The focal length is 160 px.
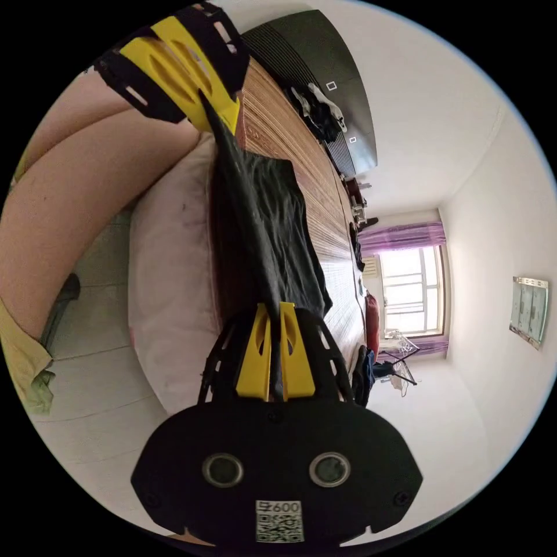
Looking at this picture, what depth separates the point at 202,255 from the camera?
188 millimetres

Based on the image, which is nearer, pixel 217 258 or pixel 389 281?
pixel 217 258

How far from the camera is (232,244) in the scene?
0.212 meters

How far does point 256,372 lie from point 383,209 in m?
4.862

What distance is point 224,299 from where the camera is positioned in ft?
0.645

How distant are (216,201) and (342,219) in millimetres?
1057

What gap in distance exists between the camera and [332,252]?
0.684 meters

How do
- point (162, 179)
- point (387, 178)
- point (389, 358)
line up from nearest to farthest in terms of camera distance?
point (162, 179) < point (387, 178) < point (389, 358)

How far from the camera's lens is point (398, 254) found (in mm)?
3903

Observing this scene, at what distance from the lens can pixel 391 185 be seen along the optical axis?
2326 mm

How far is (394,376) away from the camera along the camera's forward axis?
238.8cm

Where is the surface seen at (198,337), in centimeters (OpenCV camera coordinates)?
(-9.7, 6.8, 18.6)

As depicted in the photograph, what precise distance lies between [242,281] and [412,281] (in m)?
5.451

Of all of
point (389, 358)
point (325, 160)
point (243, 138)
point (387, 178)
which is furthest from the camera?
point (389, 358)

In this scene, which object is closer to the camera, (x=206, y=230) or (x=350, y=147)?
(x=206, y=230)

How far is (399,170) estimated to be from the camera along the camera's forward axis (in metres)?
1.820

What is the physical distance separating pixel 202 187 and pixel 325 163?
113.9cm

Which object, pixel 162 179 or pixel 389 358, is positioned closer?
pixel 162 179

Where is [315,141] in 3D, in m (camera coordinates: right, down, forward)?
(0.279, -0.973, 0.843)

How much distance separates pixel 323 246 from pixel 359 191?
2.438m

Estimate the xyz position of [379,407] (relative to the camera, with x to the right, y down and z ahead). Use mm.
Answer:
(2106, 2486, 2308)

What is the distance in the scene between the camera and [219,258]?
0.642 feet

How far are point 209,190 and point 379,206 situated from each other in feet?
14.532
